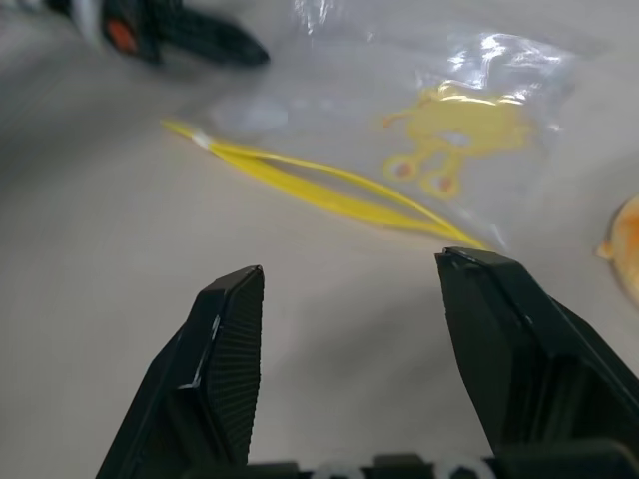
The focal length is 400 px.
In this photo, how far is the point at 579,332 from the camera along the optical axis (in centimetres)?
6.3

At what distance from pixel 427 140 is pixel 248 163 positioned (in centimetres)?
11.1

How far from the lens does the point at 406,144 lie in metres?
0.240

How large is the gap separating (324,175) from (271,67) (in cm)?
13.2

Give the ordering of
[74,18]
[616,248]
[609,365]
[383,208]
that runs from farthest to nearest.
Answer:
[74,18] > [383,208] > [616,248] > [609,365]

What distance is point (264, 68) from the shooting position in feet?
1.030

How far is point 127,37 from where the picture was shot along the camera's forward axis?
27.1 centimetres

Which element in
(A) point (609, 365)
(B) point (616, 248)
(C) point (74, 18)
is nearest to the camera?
(A) point (609, 365)

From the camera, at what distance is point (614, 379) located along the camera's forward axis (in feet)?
0.193

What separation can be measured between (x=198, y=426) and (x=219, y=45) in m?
0.284

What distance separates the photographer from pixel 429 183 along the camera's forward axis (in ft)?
0.718

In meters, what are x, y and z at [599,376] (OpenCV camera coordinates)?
(0.044, 0.021, 0.060)

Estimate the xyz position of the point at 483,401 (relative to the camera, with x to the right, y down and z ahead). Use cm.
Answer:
(3.2, 3.1, 7.4)

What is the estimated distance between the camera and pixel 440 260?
0.325 feet

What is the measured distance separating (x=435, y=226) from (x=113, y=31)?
0.250 metres

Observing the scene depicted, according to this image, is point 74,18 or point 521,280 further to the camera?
point 74,18

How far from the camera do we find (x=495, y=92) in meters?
0.253

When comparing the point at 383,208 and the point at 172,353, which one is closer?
the point at 172,353

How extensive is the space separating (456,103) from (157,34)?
212 mm

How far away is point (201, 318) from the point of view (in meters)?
0.071

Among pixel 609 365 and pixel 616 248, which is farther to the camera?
pixel 616 248

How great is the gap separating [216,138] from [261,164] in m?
0.051

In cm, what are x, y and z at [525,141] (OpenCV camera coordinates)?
(12.2, -5.6, 22.5)
